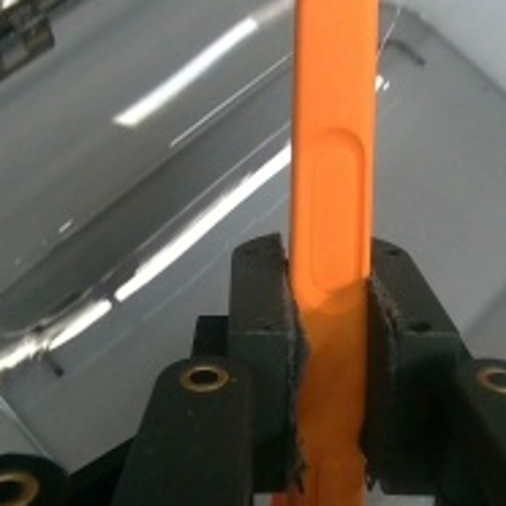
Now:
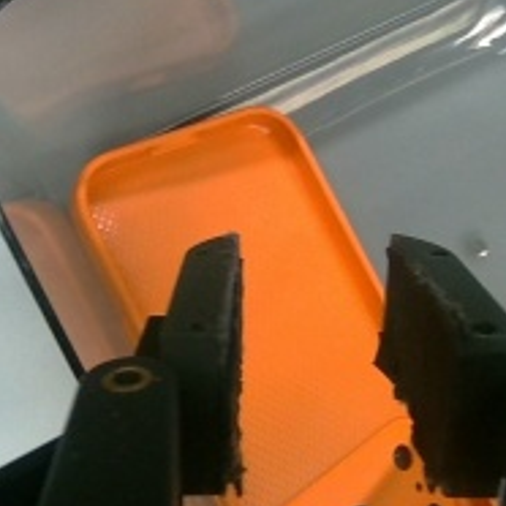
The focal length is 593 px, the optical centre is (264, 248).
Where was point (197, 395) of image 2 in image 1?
on the gripper
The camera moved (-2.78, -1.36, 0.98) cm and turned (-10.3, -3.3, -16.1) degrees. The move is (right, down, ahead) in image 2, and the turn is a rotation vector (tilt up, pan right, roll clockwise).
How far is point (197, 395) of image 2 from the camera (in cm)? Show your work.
Match in image 1: it moves with the camera, so can't triangulate
Depth by eye ≈ 7.5 cm
